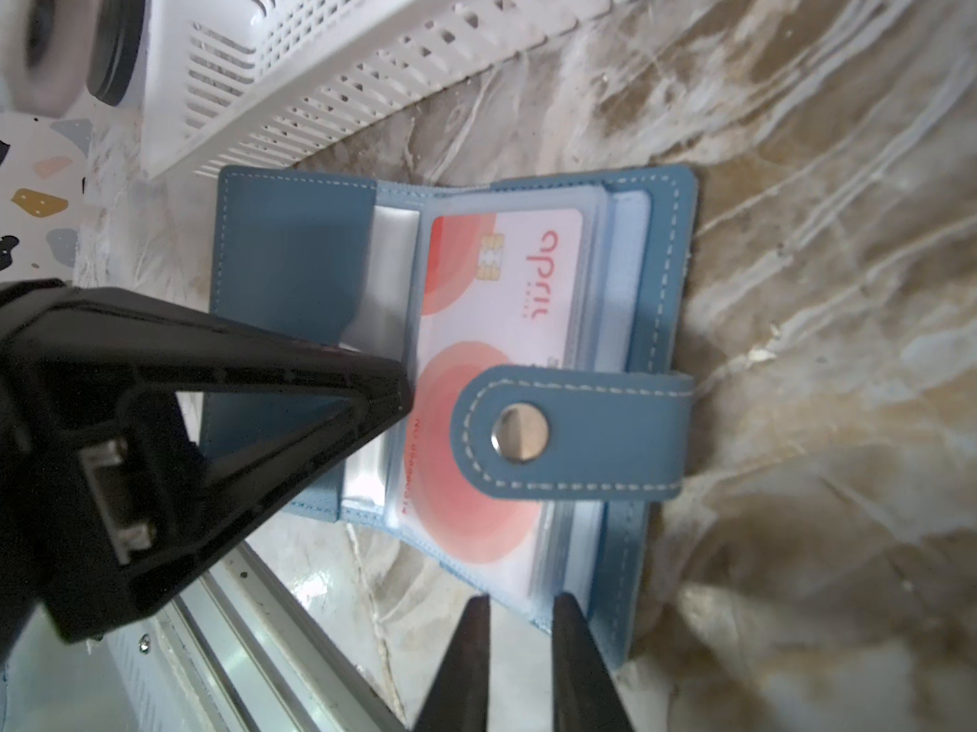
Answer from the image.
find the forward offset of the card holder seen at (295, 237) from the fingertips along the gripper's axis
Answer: 8.8 centimetres.
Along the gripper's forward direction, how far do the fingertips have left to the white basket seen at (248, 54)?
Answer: 22.0 centimetres.
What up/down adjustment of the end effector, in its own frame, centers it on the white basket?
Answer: 10.7 centimetres up.
